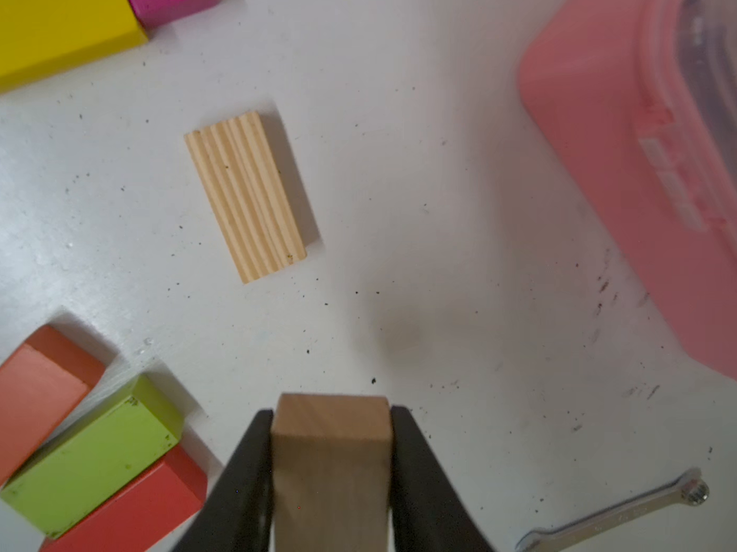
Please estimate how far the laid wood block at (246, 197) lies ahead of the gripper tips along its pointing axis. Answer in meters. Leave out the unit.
0.073
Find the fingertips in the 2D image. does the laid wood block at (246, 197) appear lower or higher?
higher
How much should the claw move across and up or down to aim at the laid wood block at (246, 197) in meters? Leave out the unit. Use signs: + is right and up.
-0.034, +0.034
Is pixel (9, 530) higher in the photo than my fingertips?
no
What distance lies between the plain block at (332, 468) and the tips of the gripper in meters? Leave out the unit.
0.014
